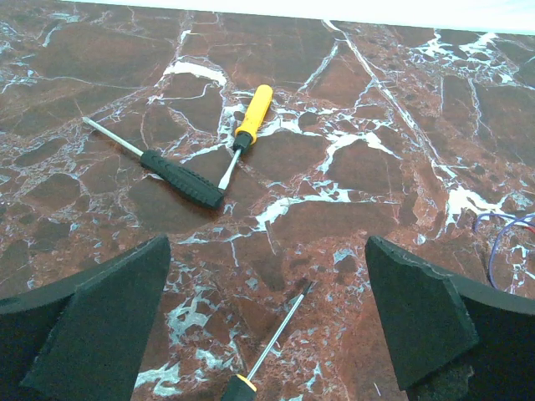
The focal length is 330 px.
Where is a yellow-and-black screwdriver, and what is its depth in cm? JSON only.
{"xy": [246, 133], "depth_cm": 27.9}
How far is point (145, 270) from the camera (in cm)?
12.2
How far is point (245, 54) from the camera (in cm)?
36.4
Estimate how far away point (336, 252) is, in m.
0.245
